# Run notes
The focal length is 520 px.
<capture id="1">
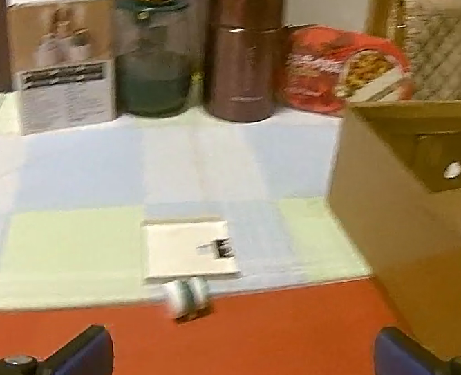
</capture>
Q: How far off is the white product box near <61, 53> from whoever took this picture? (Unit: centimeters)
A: 61.4 cm
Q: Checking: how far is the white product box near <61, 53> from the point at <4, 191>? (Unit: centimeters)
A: 18.8 cm
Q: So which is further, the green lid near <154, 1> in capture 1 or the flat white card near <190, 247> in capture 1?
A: the green lid
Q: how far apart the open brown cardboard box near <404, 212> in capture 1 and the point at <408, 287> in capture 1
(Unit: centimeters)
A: 6.7 cm
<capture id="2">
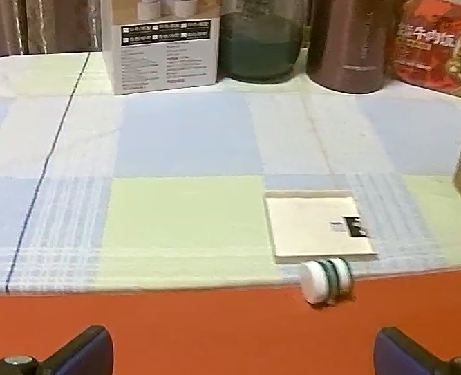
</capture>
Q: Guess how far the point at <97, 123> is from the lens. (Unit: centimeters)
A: 56.6 cm
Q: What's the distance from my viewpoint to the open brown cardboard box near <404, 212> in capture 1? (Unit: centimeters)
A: 41.9 cm
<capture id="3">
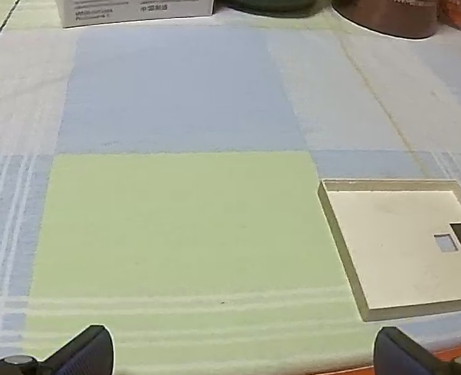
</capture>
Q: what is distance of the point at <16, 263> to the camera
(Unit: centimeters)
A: 21.5 cm
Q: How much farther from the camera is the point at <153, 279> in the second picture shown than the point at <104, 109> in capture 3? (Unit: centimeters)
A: 8.0 cm
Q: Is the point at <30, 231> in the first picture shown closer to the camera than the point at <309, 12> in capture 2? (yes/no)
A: yes
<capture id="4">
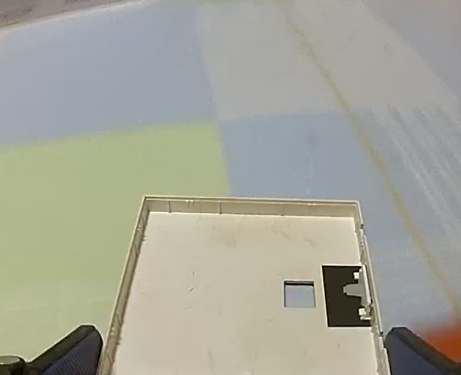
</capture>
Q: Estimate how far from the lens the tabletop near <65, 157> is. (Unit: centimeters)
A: 24.0 cm
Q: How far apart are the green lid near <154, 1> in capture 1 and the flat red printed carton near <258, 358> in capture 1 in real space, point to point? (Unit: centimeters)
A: 47.3 cm
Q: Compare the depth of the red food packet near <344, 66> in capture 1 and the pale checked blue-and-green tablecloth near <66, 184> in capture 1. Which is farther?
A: the red food packet
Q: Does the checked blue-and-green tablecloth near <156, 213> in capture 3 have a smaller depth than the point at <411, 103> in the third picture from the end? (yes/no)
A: yes
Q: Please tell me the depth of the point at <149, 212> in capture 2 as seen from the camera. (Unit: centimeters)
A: 45.3 cm
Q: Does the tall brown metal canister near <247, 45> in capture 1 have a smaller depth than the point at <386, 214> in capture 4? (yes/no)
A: no
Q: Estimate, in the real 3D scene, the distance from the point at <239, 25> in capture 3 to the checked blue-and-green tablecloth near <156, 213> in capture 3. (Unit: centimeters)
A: 23.4 cm
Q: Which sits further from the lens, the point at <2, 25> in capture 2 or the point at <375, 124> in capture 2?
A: the point at <2, 25> in capture 2
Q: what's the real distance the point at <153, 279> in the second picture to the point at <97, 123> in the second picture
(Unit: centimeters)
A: 24.2 cm
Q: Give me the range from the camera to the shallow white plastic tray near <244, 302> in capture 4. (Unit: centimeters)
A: 16.7 cm
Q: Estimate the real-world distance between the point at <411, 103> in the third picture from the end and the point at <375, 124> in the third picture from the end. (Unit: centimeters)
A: 9.3 cm
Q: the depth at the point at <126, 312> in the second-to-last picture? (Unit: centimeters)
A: 20.3 cm
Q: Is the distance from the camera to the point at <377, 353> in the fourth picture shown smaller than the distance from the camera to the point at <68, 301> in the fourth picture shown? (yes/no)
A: yes
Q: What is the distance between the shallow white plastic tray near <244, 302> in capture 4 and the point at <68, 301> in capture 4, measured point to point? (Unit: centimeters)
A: 6.4 cm
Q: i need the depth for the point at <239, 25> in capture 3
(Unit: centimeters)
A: 42.4 cm
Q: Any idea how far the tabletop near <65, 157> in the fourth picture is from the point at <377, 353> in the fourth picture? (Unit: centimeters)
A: 16.7 cm
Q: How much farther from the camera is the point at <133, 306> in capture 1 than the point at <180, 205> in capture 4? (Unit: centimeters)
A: 23.4 cm
